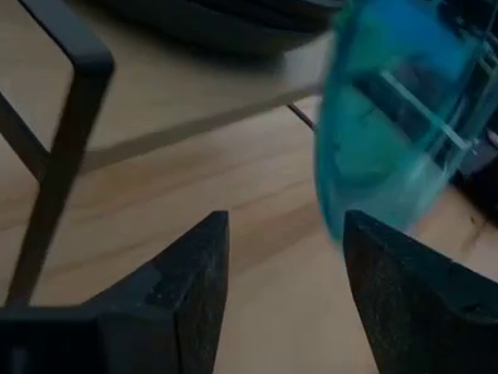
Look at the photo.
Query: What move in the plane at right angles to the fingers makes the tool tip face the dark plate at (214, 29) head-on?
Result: 27 mm left, 49 mm up.
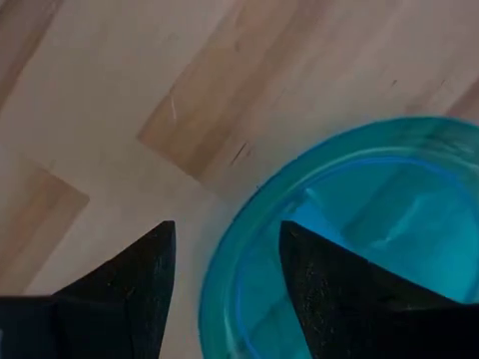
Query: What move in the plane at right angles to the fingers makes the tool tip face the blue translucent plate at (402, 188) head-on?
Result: 73 mm right, 7 mm up.
